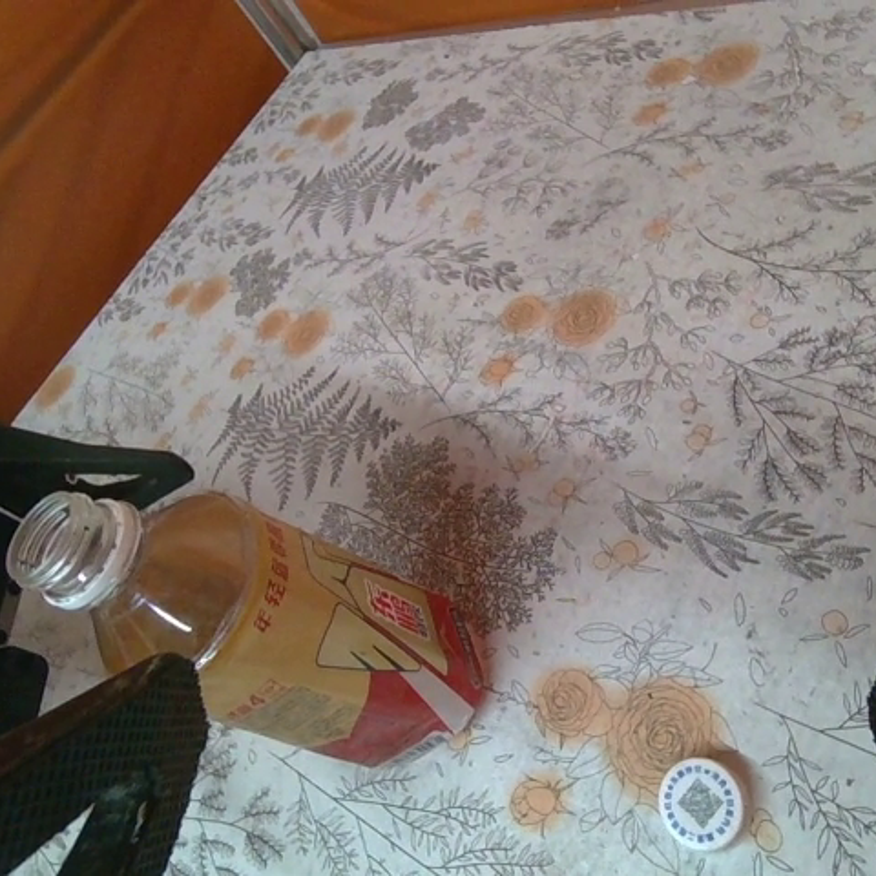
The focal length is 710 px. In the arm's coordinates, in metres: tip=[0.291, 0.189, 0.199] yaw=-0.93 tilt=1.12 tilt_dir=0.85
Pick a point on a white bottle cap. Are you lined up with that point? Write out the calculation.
White bottle cap: pixel (701, 802)
Where the gripper would land if it went straight down: (765, 831)
Offset right in the picture ≈ -0.018 m
Offset up in the picture ≈ 0.008 m
Picture right, in the arm's axes = (cos(yaw), sin(yaw)) = (cos(-0.93), sin(-0.93)) = (0.598, -0.802)
Picture up, in the arm's axes = (-sin(yaw), cos(yaw)) = (0.802, 0.598)
Move = offset right × picture right + offset up × picture up = -0.018 × (0.598, -0.802) + 0.008 × (0.802, 0.598) = (-0.004, 0.019) m
Goal = tip + move = (0.291, 0.189) + (-0.004, 0.019) = (0.287, 0.208) m
Length of the move = √((-0.004)² + 0.019²) = 0.019 m
Lined up (within 0.02 m)? 0.019 < 0.02, so yes
